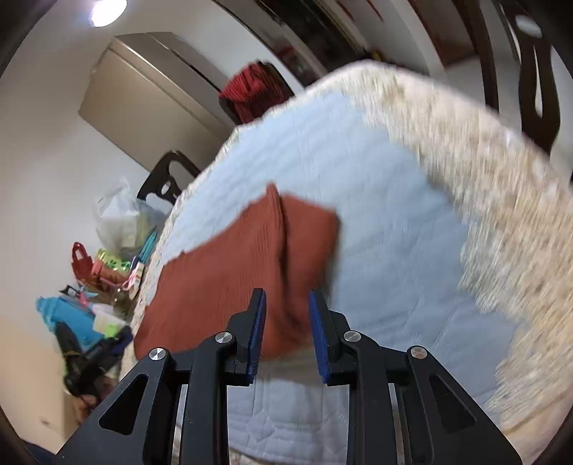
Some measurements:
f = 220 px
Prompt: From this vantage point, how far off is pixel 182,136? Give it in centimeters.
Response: 107.9 cm

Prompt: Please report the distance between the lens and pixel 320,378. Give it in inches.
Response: 4.7 in

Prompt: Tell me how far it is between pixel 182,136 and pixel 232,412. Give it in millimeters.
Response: 1324 mm

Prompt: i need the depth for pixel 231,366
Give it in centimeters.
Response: 6.8 cm

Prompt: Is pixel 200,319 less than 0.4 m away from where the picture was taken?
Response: yes

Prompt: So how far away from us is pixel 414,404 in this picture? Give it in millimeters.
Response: 46 mm

